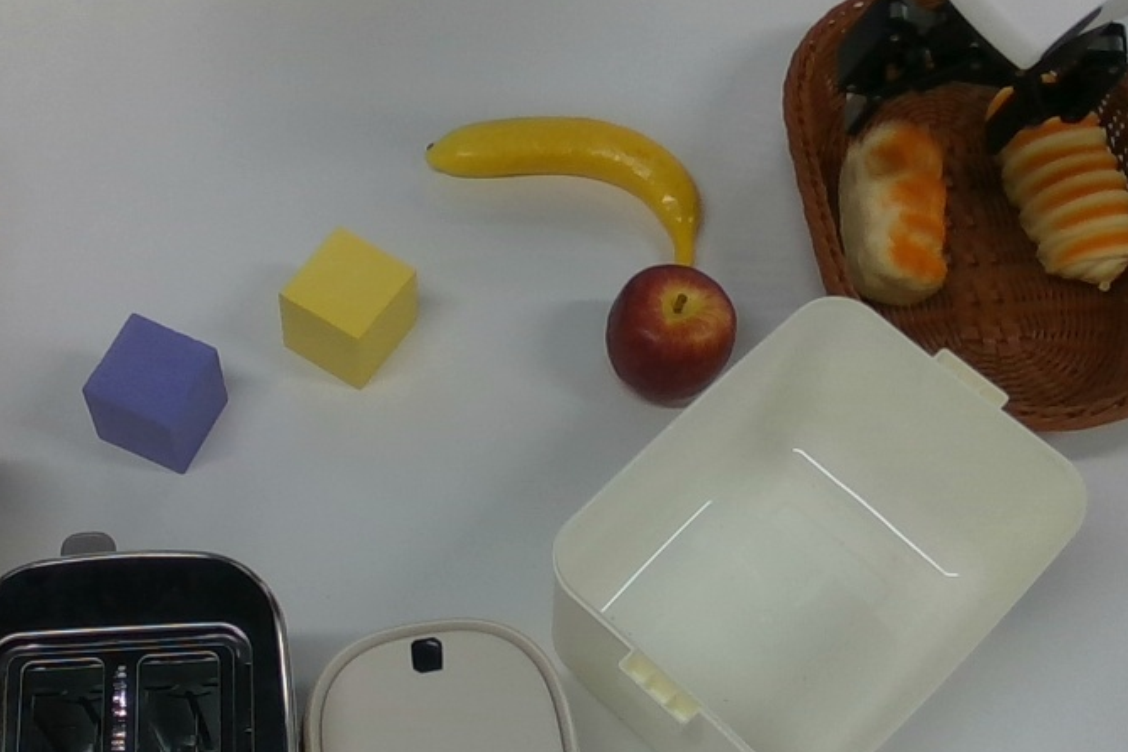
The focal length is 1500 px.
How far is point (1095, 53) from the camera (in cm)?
80.9
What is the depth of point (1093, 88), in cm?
82.7
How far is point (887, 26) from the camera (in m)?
0.792
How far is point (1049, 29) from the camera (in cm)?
68.5
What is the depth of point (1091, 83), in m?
0.823
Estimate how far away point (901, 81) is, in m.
0.830
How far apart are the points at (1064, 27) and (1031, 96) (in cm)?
15.0
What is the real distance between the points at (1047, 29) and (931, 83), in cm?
14.0
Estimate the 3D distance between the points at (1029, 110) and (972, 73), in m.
0.064
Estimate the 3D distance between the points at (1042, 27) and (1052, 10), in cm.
0.9
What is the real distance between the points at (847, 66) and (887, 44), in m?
0.038
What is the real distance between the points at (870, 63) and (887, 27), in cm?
2.9
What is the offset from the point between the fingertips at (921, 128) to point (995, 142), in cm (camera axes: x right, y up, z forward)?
4.1, -1.0, -0.8
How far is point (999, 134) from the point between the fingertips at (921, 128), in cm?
4.4
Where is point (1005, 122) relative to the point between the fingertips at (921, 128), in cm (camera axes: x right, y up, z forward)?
4.4, -0.1, -1.8
